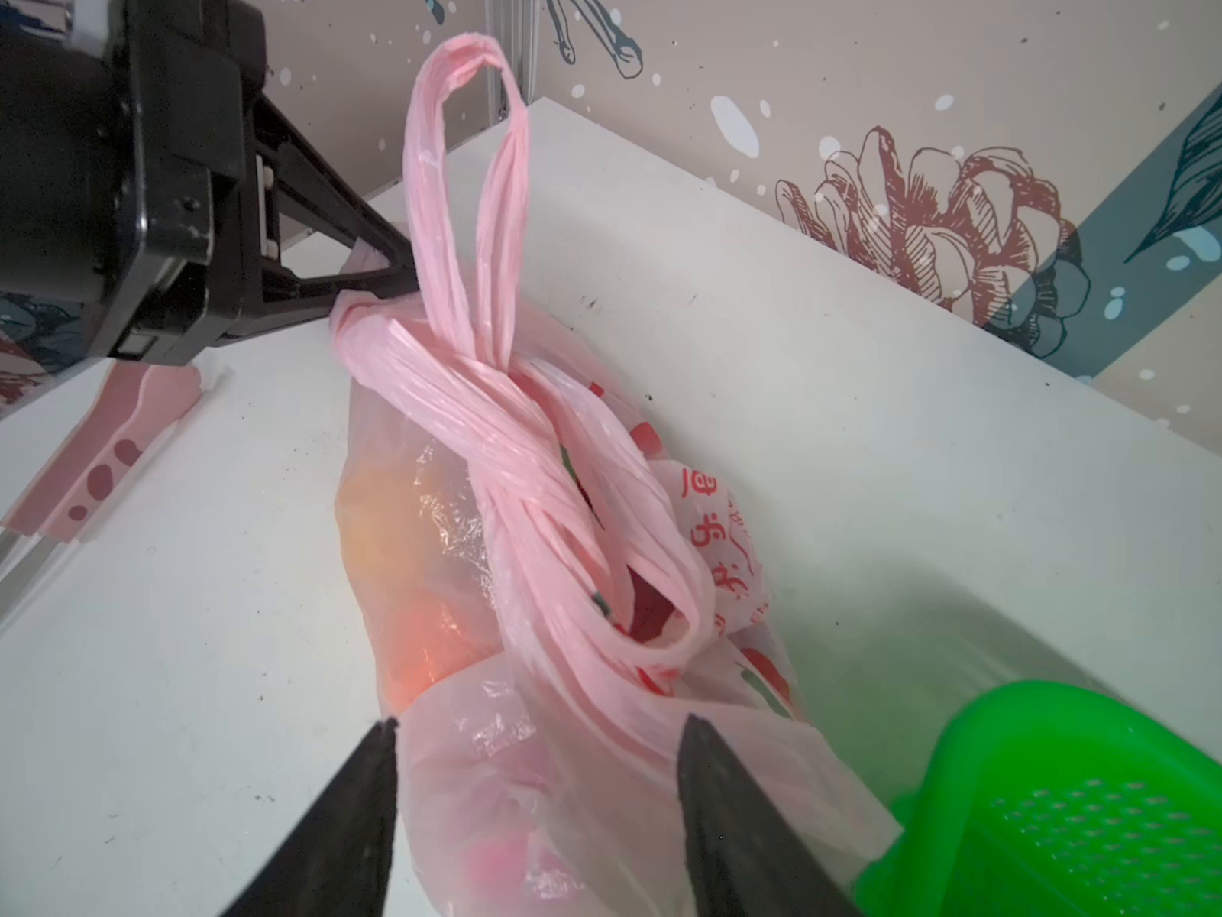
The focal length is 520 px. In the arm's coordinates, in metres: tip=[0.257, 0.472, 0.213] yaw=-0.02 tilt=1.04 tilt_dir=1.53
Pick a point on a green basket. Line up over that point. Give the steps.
Green basket: at (1071, 813)
Where the gripper would land: (524, 784)
Offset right in the image ≈ 0.244 m
Offset up in the image ≈ -0.013 m
Image right, in the arm's axes = (cos(yaw), sin(yaw)) = (cos(-0.02), sin(-0.02)) = (1.000, -0.020)
Image up, in the arm's axes = (-sin(yaw), cos(yaw)) = (0.020, 1.000)
Move = offset right · image right + offset up · image up = 0.244 · (1.000, -0.020) + (-0.013) · (0.020, 1.000) = (0.244, -0.018) m
New position = tip + move = (0.257, 0.472) + (0.244, -0.018) = (0.501, 0.454) m
Length of the move = √(0.244² + (-0.018)²) = 0.245 m
Lined up to begin with (within 0.02 m)? 0.245 ≥ 0.02, so no
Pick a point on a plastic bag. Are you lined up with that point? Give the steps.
Plastic bag: at (557, 571)
Where the gripper would land: (524, 784)
Offset right in the image ≈ 0.005 m
Offset up in the image ≈ 0.037 m
Image right, in the arm's axes = (cos(yaw), sin(yaw)) = (cos(-0.02), sin(-0.02)) = (1.000, -0.020)
Image up, in the arm's axes = (-sin(yaw), cos(yaw)) = (0.020, 1.000)
Move = offset right · image right + offset up · image up = 0.005 · (1.000, -0.020) + 0.037 · (0.020, 1.000) = (0.006, 0.037) m
New position = tip + move = (0.257, 0.472) + (0.006, 0.037) = (0.263, 0.509) m
Length of the move = √(0.006² + 0.037²) = 0.037 m
Lined up (within 0.02 m)? 0.037 ≥ 0.02, so no
